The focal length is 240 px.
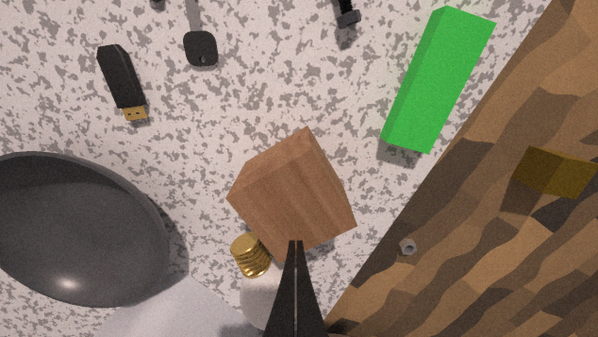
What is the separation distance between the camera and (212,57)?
6.29 inches

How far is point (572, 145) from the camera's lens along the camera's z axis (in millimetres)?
189

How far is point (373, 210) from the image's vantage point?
0.210m

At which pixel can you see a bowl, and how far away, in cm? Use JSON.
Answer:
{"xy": [77, 230], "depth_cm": 21.4}

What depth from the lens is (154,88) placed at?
17.0cm

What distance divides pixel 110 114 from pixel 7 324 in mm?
294

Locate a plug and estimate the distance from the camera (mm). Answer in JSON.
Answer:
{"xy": [122, 80], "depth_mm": 161}

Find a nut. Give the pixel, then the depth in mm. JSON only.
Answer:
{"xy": [407, 249], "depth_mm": 225}

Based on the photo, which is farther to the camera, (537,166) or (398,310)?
(398,310)

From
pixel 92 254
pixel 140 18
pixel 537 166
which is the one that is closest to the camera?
pixel 140 18

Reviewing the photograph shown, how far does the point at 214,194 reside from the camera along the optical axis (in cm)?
20.4

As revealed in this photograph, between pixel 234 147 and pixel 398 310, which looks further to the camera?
pixel 398 310

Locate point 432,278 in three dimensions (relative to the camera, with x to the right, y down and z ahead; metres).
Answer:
(0.133, 0.109, 0.243)

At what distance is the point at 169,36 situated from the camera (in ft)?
0.518

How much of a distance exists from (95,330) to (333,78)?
36.5 centimetres

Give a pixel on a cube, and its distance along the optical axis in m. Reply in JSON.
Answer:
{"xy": [555, 172], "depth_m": 0.168}

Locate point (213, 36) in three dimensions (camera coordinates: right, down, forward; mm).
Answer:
(-55, -85, 157)

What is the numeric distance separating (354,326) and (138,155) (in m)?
0.276

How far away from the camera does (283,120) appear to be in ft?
0.588

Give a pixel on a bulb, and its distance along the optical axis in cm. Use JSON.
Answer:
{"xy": [257, 278], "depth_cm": 18.7}

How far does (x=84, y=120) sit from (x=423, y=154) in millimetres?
257

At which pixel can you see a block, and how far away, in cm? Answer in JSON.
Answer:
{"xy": [291, 195], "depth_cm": 13.9}

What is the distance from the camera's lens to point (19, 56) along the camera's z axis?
0.533 feet
